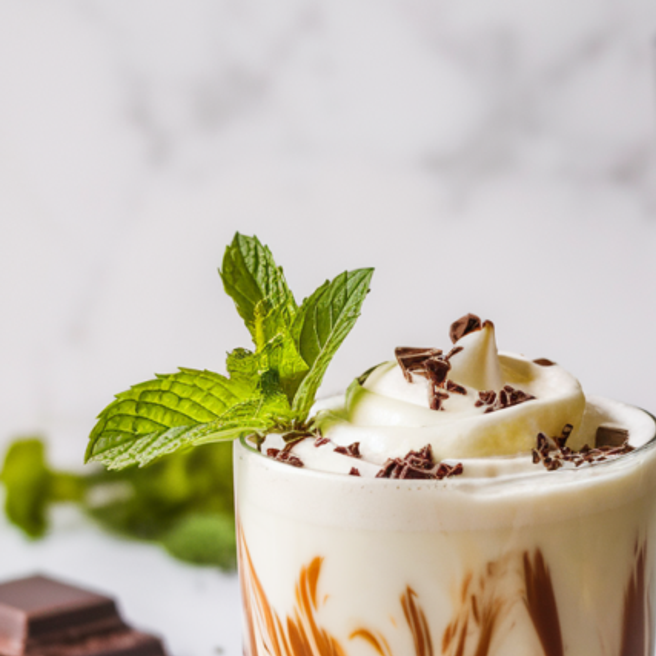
Query: What distance separates the mint sprig seen at x=251, y=374 from the camera? Reply in plain English.
Result: Judging by eye, the mint sprig seen at x=251, y=374 is 0.525 m from the camera.
Query: How far into the scene is the whipped cream topping, counting from the camera? Reply in plain English.
Result: The whipped cream topping lies at roughly 0.501 m from the camera.
Query: Pixel x=434, y=579 is less than 0.4 m from camera, true? True or false?
Result: False.
Query: From this vantage point, how far off is pixel x=503, y=426? Reply in plain English.
Result: The distance between the lens and pixel x=503, y=426 is 0.497 m.
